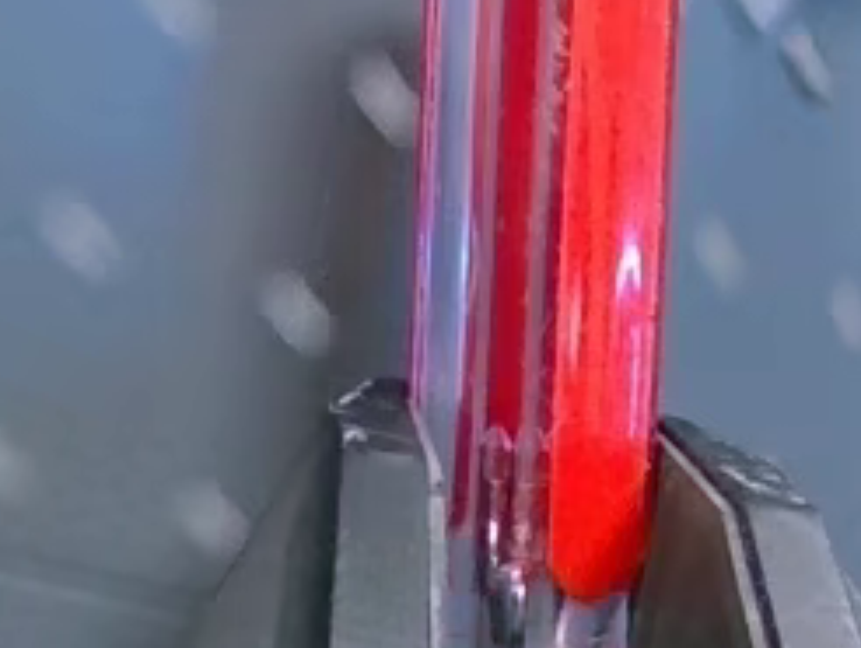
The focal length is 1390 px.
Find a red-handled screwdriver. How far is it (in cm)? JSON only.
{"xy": [526, 236], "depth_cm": 10.9}
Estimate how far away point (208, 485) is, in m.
0.144
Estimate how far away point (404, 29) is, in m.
0.140
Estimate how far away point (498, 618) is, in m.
0.111
